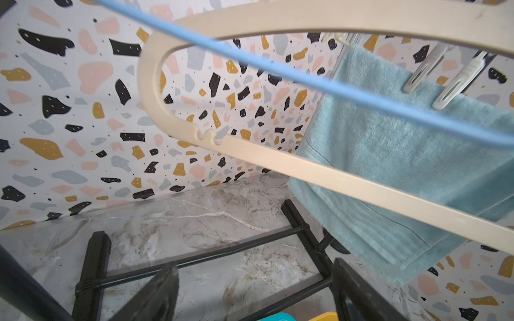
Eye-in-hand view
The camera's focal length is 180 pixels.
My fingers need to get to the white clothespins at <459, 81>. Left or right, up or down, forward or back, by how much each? The arm brings its fingertips to the white clothespins at <459, 81> by translating the gripper 0.254 meters to the right, 0.076 meters up and 0.180 meters forward.
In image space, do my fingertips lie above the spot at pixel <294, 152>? No.
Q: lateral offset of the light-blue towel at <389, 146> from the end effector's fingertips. The side offset from the fingertips to the light-blue towel at <389, 146> works out to 0.216 meters to the right.
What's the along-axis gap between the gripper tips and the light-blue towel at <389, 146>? Looking down the gripper's axis, the fingertips are behind the light-blue towel at <389, 146> by 0.206 meters.
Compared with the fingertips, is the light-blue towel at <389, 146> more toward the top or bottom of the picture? The light-blue towel at <389, 146> is nearer the top of the picture than the fingertips.
